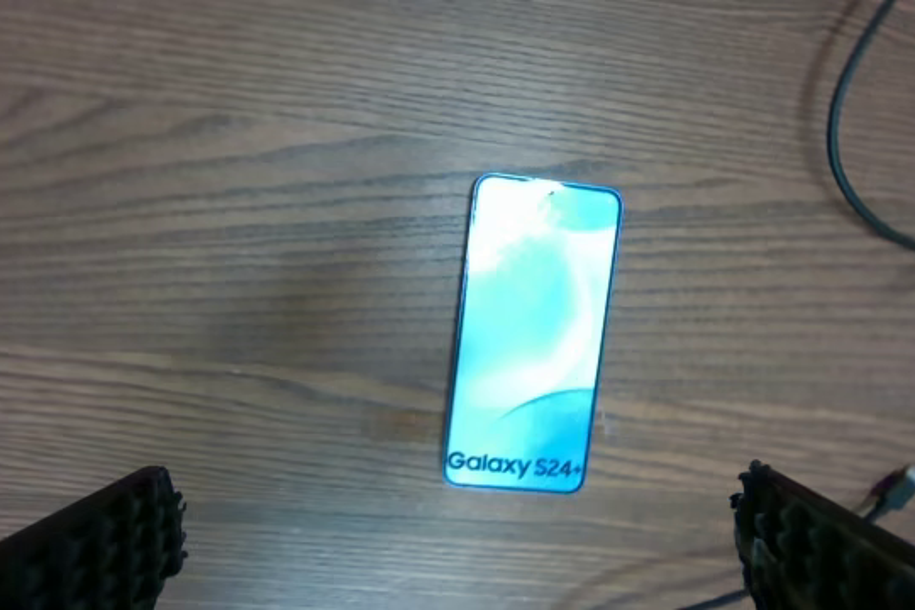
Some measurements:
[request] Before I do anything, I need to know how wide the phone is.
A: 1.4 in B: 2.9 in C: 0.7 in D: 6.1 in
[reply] B
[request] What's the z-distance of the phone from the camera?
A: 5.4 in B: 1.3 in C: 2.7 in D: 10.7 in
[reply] D
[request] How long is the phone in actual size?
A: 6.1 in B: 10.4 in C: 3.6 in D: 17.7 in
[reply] A
